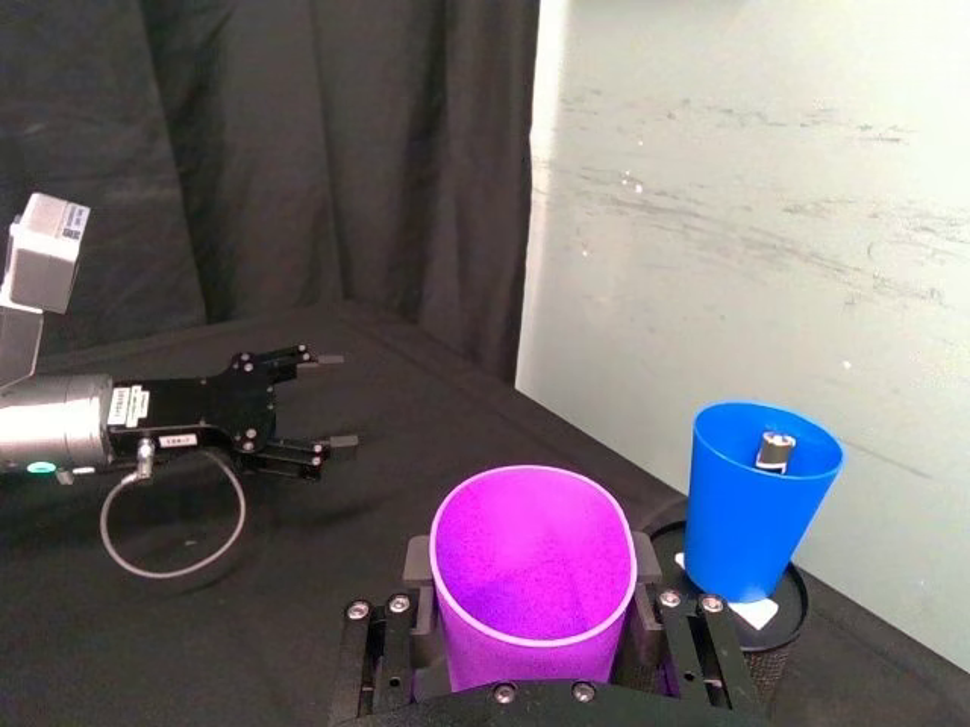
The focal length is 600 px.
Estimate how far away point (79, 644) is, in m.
0.359
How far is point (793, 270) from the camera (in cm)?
68.3
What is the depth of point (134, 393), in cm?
37.8
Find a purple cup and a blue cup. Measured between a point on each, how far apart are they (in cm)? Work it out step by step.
Purple cup: pixel (534, 561), depth ≈ 17.1 cm
Blue cup: pixel (749, 514), depth ≈ 25.4 cm
Gap in the image plane ≈ 9.9 cm
Depth gap = 25.4 - 17.1 = 8.3 cm
Total distance = √(gap in the image plane² + depth gap²) = √(9.9² + 8.3²) = 12.9 cm
